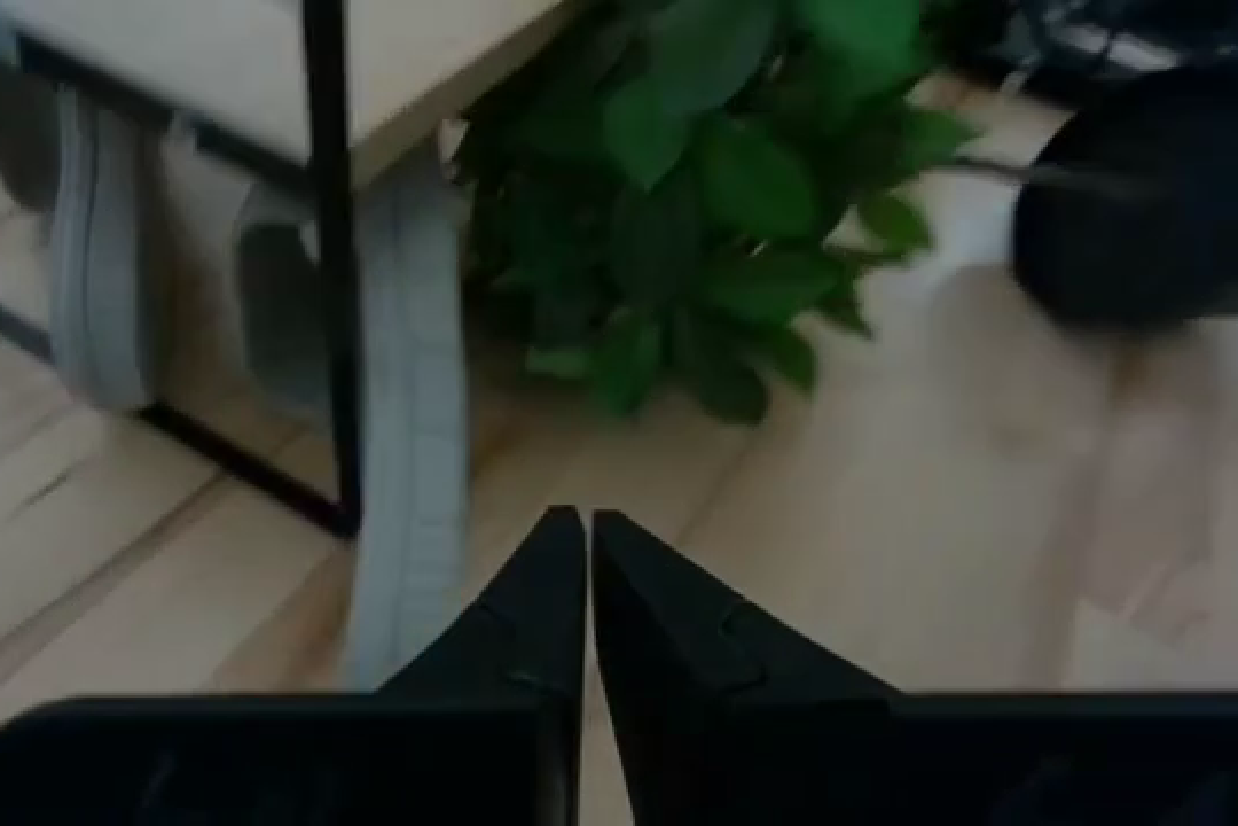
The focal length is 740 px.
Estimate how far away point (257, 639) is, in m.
0.243
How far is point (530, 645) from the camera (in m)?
0.066
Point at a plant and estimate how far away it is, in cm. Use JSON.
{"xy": [670, 159], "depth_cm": 20.5}
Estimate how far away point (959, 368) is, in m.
0.380
